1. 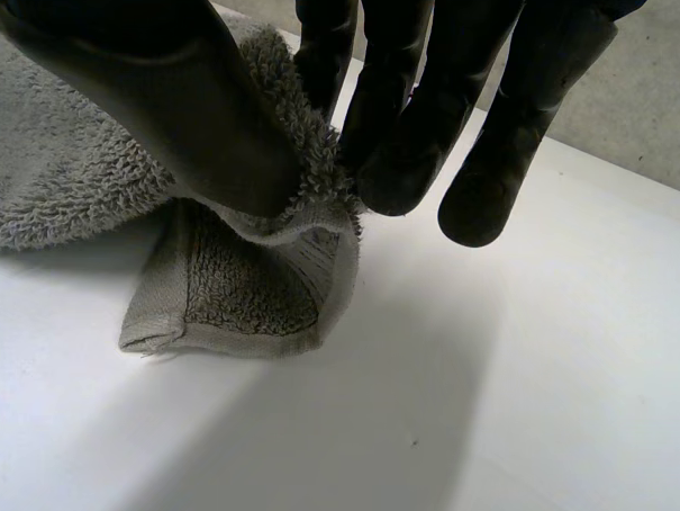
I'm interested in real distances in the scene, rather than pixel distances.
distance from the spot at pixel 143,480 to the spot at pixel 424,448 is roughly 78 mm
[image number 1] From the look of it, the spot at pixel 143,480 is 106 mm from the camera.
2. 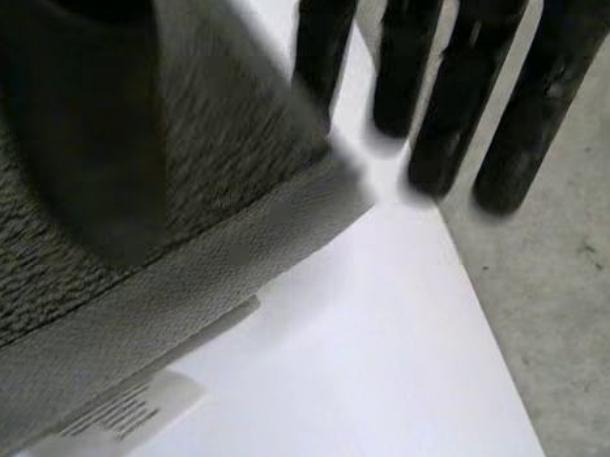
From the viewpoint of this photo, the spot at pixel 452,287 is 436 mm away.
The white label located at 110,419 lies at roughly 153 mm from the camera.
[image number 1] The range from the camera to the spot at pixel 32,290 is 136 mm.
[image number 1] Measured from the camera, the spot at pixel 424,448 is 135 mm away.
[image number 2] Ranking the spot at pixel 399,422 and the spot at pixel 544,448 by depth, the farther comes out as the spot at pixel 544,448.
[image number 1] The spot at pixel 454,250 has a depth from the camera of 240 mm.
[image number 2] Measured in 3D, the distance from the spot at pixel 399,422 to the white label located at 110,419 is 175 mm.
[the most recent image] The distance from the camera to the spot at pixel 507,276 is 469 mm.
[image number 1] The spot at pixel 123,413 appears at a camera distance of 117 mm.
